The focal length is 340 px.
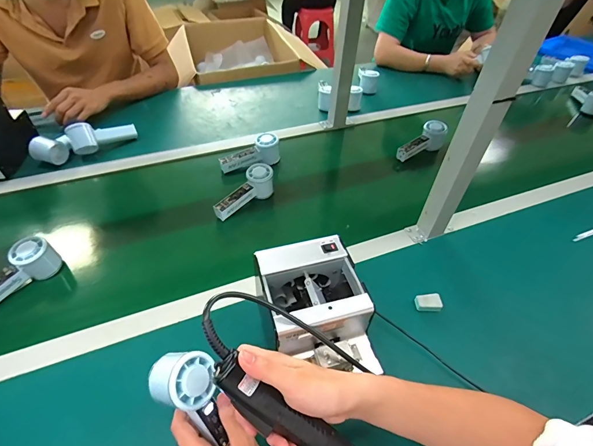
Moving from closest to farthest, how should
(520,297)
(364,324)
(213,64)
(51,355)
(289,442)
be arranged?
(289,442), (364,324), (51,355), (520,297), (213,64)

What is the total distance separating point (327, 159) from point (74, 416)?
0.764 m

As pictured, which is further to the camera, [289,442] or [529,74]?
[529,74]

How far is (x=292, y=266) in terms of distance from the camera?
1.476 feet

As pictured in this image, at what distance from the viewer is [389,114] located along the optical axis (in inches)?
40.06

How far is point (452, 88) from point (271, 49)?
779 mm

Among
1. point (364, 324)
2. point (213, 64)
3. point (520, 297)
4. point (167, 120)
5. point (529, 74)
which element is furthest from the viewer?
point (213, 64)

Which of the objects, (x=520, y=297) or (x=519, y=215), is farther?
(x=519, y=215)

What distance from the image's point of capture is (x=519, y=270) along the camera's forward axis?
0.688 meters

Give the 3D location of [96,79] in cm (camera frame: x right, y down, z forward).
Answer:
(-63.6, -45.5, 107.7)

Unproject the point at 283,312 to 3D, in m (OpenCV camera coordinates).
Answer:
(-0.015, 0.101, 0.384)

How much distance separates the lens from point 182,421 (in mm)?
377

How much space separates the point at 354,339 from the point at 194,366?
0.202 meters

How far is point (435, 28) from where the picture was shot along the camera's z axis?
129.9 cm

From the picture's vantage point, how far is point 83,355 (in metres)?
0.508

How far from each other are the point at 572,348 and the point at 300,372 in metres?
0.574

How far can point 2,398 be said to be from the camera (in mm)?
460

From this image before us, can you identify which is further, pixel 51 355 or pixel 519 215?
pixel 519 215

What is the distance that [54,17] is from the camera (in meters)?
0.927

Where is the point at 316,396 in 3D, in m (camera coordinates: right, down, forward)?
(0.019, 0.165, 0.322)

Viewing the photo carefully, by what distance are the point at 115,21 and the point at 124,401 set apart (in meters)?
1.005

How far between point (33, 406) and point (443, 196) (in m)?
0.712

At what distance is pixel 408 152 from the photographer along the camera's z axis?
33.65 inches
